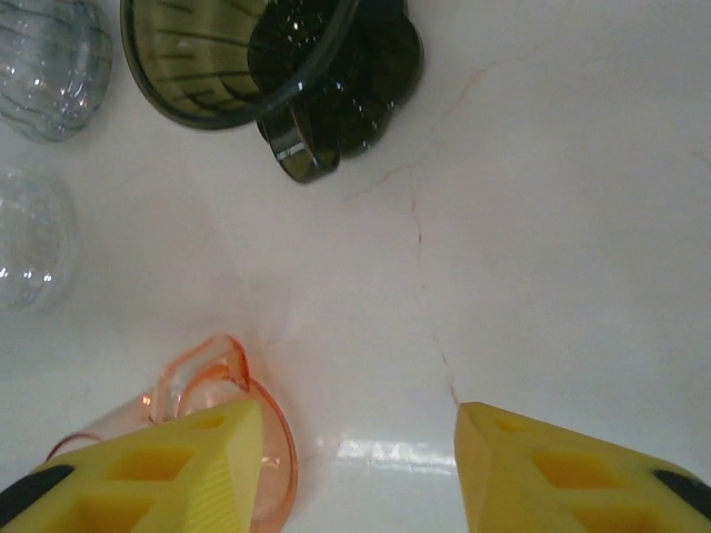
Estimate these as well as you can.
Q1. Give me the range from the camera to point (112, 200). (in cm) Roughly is fine.
A1. 30

Q2. From where the camera stands, is point (228, 36) or point (81, 415) closer?
A2. point (228, 36)

Q3. What depth does the camera see point (289, 307) at (cm)? Roughly is fine.
A3. 24

Q4. Which sits closer to the camera, point (457, 37) or point (50, 183), in this frame?
A4. point (457, 37)

